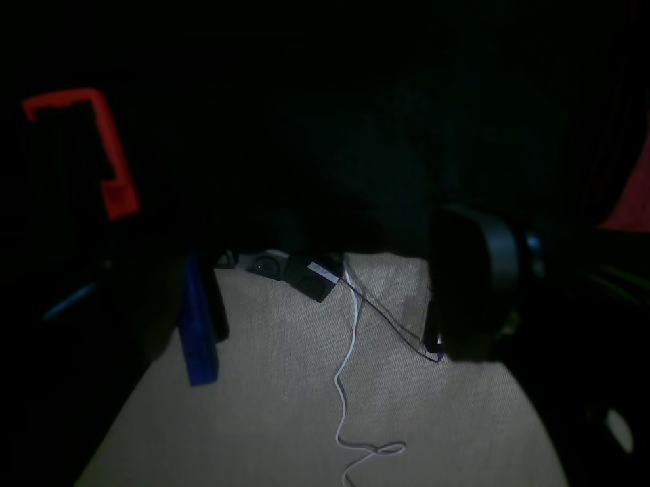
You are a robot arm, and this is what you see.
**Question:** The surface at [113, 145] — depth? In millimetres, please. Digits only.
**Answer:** 142

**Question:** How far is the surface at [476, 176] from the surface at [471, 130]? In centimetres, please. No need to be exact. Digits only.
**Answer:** 2

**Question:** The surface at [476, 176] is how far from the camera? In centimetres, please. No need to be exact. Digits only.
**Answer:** 16

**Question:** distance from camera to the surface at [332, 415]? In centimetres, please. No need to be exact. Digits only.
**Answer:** 21

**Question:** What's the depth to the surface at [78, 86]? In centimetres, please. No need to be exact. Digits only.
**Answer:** 14

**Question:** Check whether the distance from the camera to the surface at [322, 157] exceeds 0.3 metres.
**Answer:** no

